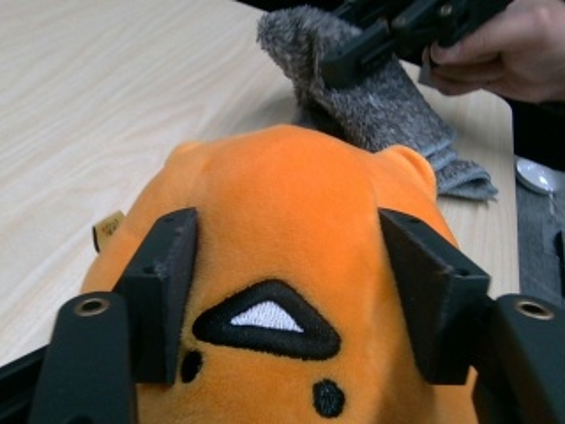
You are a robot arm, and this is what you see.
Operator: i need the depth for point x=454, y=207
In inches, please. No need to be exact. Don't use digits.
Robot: Eleven inches
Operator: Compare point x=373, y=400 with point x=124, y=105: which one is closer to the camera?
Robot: Point x=373, y=400
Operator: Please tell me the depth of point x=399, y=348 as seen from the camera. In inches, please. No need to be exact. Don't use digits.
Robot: Three inches
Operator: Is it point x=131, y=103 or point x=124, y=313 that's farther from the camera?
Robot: Point x=131, y=103
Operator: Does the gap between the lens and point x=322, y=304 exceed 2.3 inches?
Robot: Yes
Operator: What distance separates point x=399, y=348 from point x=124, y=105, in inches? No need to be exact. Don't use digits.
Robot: Ten inches
